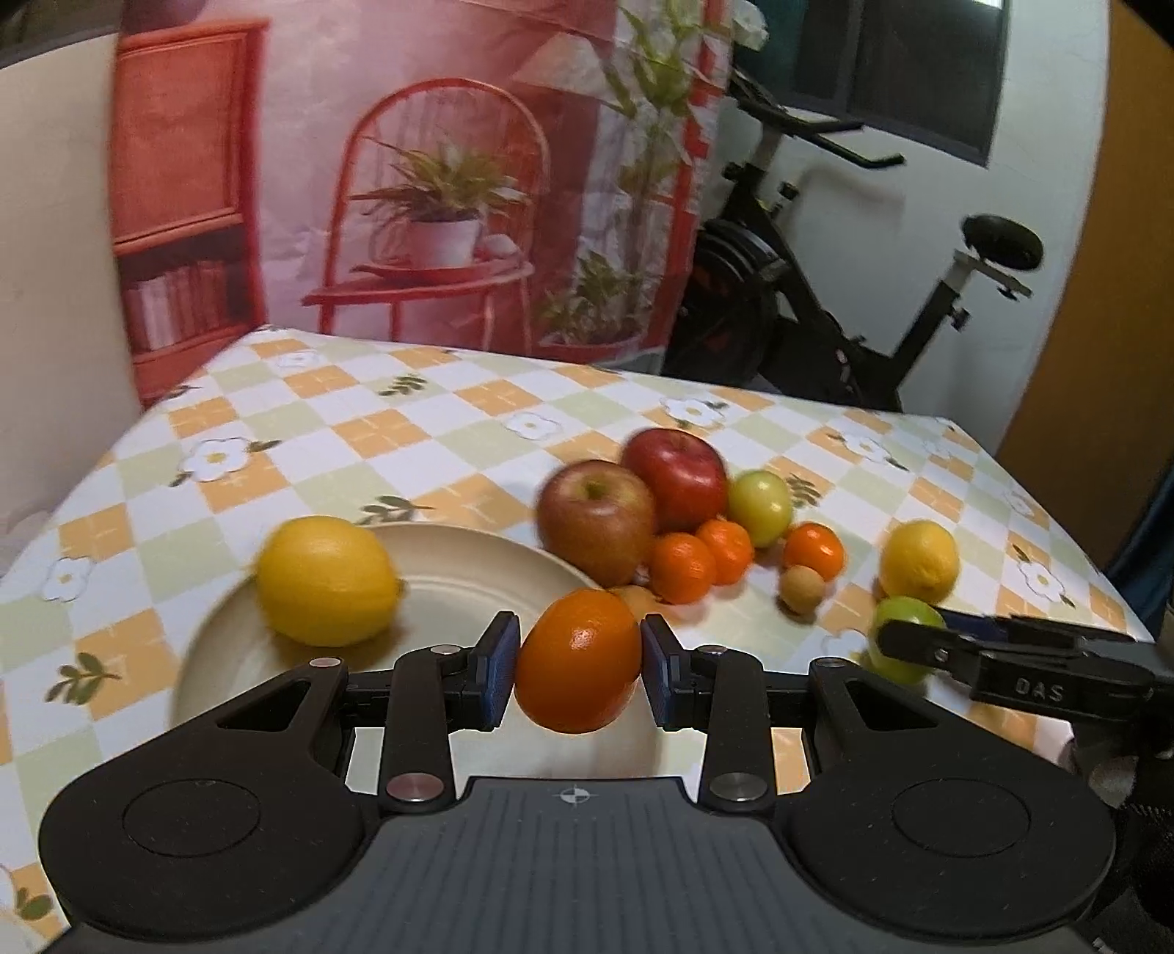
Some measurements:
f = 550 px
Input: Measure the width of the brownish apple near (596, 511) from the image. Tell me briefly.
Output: That'd be about 0.06 m.
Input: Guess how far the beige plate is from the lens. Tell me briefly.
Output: 0.28 m, roughly.
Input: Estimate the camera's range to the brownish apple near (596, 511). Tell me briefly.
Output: That's 0.27 m.
